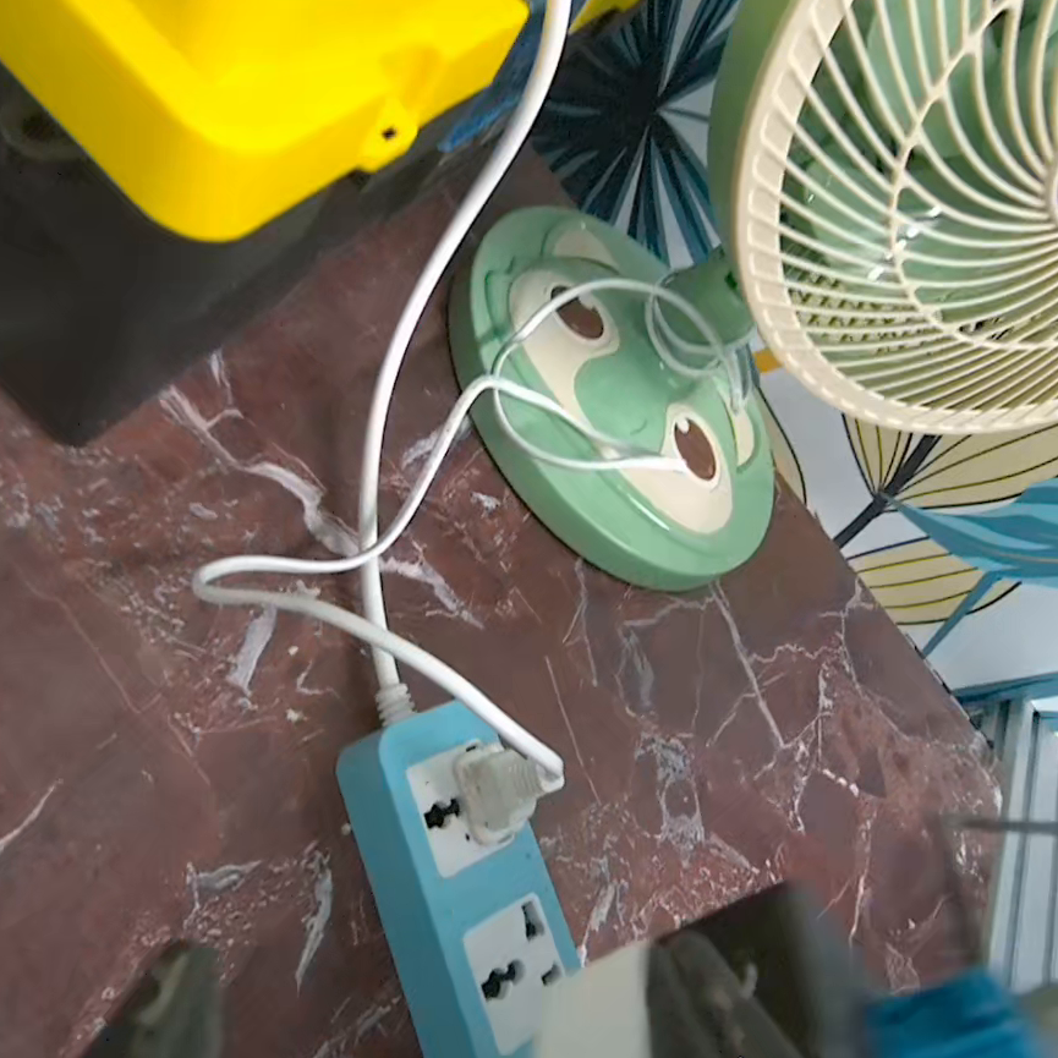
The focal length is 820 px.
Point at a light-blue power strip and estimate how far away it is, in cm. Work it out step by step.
Pixel: (478, 938)
Edges: (407, 1001), (574, 949)
Size in the image = sqrt((574 - 407)^2 + (1001 - 949)^2) = 175 px
Real size ≈ 5.7 cm
Depth = focal length * real size / size in the image = 820 * 5.7 / 175 = 26.7 cm
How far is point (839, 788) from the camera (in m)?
0.435
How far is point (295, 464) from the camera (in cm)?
33.1
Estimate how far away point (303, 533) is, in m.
0.320
